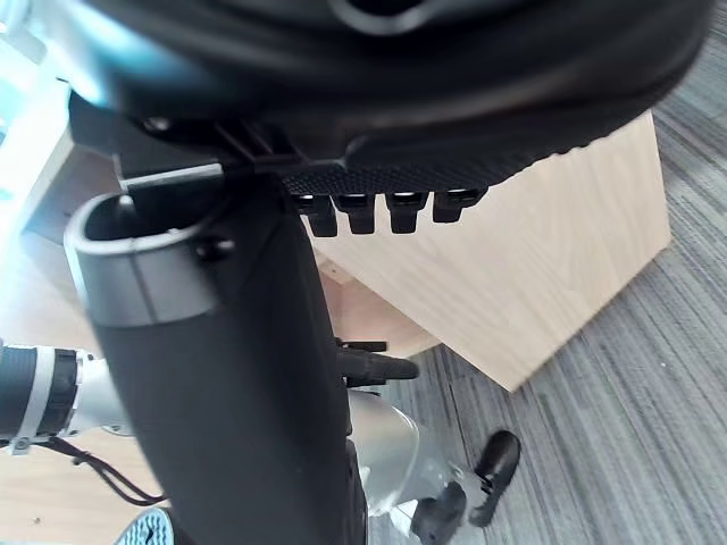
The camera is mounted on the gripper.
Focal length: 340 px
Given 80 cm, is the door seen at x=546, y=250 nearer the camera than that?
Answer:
Yes
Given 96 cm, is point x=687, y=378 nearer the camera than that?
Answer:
Yes
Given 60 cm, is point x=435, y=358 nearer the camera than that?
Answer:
No
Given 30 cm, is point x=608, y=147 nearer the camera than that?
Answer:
No
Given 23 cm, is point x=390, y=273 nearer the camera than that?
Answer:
No
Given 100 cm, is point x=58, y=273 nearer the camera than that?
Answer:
Yes
